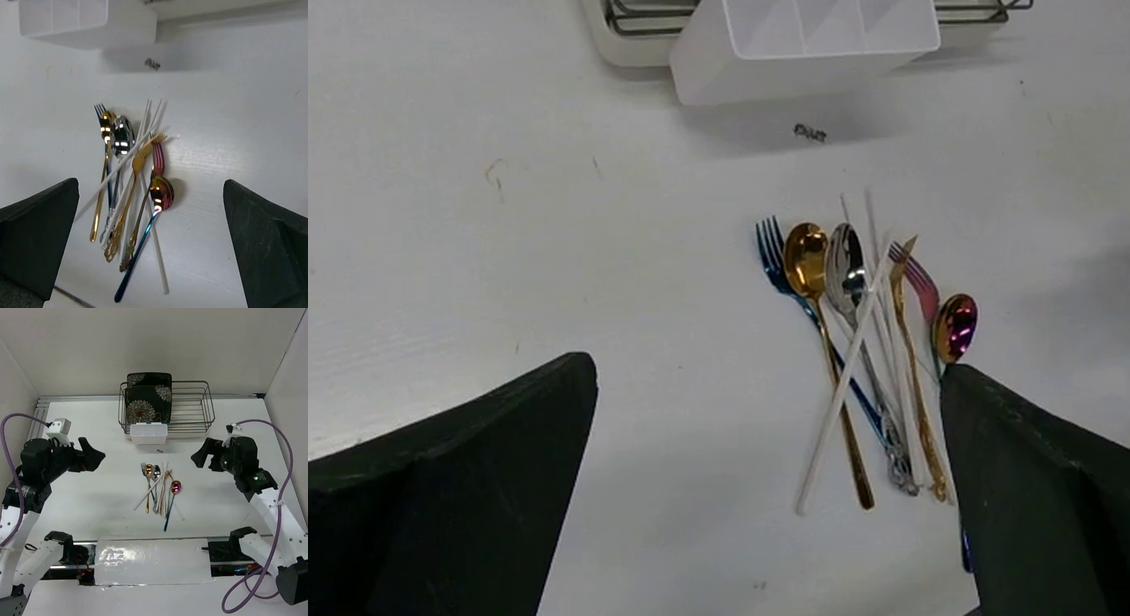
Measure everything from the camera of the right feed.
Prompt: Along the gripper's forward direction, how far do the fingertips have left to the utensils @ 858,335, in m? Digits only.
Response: 0.201

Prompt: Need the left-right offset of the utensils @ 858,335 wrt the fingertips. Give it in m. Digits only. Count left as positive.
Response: -0.056

